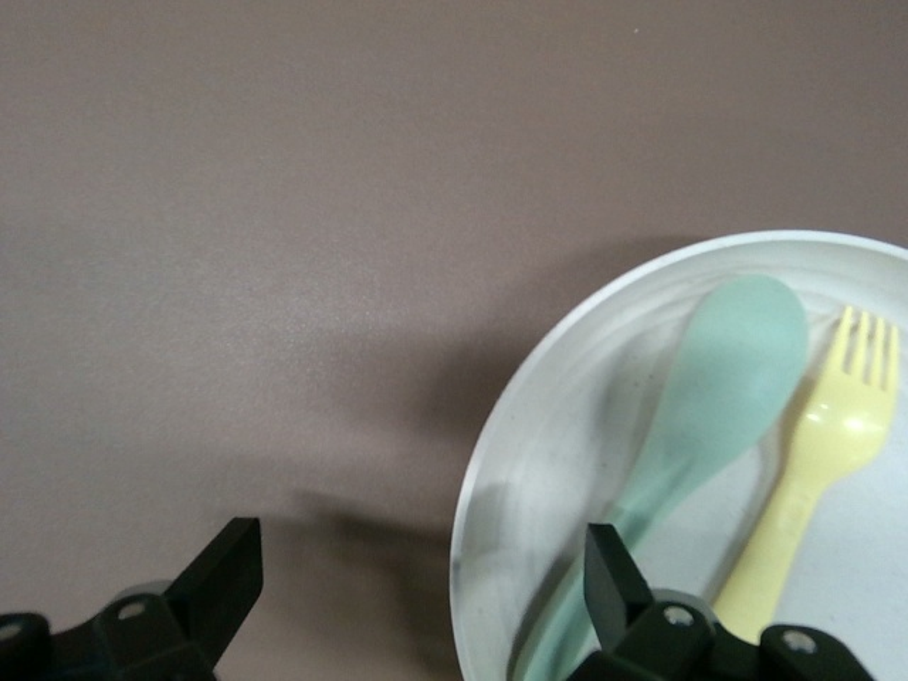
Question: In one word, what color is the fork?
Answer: Yellow

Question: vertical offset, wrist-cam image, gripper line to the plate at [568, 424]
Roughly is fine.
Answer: 4 centimeters up.

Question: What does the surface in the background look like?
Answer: It is a smooth, plain, brownish-gray surface.

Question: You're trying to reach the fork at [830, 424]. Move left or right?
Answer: Right.

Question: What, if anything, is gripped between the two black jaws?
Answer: Nothing

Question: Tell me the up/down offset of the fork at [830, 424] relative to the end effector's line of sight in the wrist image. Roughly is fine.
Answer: 4 centimeters up.

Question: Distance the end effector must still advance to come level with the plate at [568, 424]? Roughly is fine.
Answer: 2 centimeters.

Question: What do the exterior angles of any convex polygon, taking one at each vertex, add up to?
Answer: They add up to 360 degrees.

